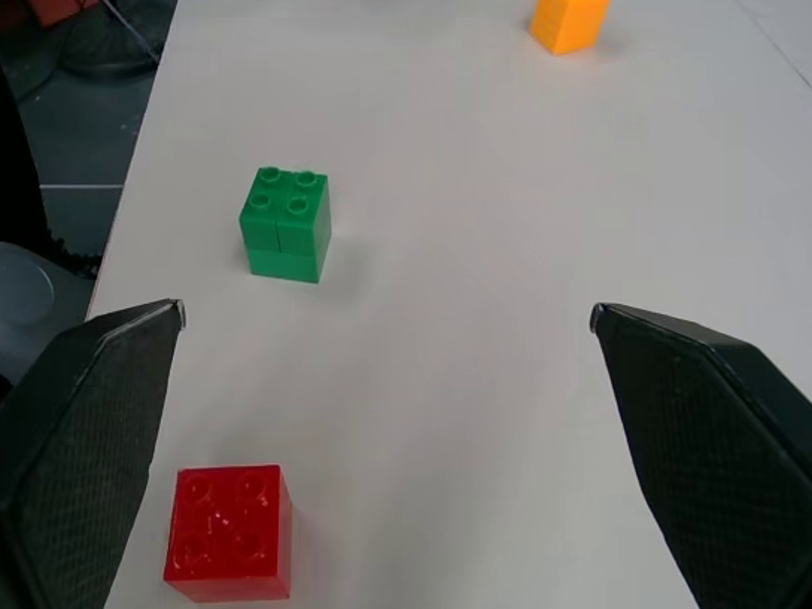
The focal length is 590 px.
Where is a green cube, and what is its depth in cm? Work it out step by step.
Position in the image: (286, 225)
Endpoints: (279, 278), (290, 171)
Size in pixels = sqrt((290 - 279)^2 + (278 - 171)^2) = 108 px
Physical size: about 4.7 cm
Depth = focal length * physical size / size in pixels = 590 * 4.7 / 108 = 25.7 cm
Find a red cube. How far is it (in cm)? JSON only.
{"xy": [227, 530], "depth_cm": 16.4}
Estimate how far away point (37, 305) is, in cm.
40.6
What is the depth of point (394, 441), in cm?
21.5
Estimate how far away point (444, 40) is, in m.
0.385
